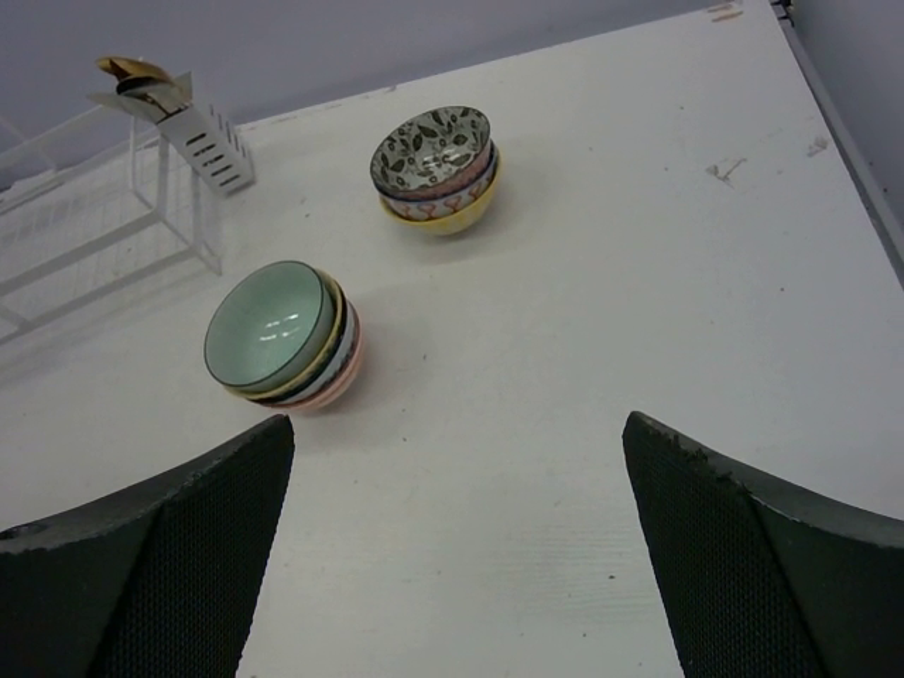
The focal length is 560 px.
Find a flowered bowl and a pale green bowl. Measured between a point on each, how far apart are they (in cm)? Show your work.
Flowered bowl: pixel (434, 154), depth ≈ 54.7 cm
Pale green bowl: pixel (271, 324), depth ≈ 45.0 cm
Gap across the image ≈ 21.3 cm
Depth gap = 54.7 - 45.0 = 9.7 cm
Distance = √(gap across the image² + depth gap²) = √(21.3² + 9.7²) = 23.4 cm
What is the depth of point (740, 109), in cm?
53.1
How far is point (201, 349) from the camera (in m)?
0.570
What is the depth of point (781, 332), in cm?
41.2
